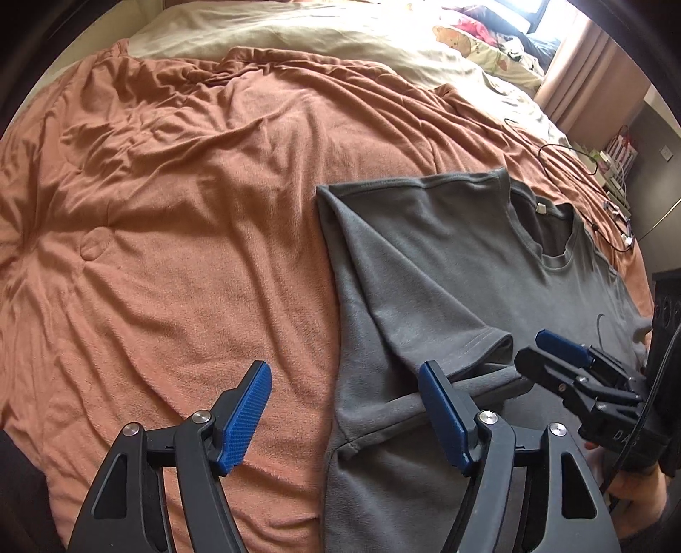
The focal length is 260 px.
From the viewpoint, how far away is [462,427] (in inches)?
2.70

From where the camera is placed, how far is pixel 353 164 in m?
0.255

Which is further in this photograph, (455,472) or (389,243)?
(389,243)

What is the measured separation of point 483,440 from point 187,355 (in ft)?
0.623

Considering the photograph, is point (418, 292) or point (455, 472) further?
point (418, 292)

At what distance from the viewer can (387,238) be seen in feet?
0.756

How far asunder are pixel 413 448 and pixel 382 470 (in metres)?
0.026

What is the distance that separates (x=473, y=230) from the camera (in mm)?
252

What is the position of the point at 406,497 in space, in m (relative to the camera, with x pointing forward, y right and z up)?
(0.137, 0.044, -0.140)

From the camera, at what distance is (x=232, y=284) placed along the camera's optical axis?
0.653 feet

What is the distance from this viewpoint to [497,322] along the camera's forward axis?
0.215 m

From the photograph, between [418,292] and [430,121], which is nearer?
[418,292]

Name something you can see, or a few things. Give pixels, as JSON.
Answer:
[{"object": "black cable", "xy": [540, 154]}]

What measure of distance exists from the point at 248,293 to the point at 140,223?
0.153 meters

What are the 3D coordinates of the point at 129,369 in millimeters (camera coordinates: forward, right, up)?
(149, -167, -58)

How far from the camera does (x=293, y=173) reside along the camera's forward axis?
230 mm

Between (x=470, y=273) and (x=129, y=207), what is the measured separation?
36.1cm

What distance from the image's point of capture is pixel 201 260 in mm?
203
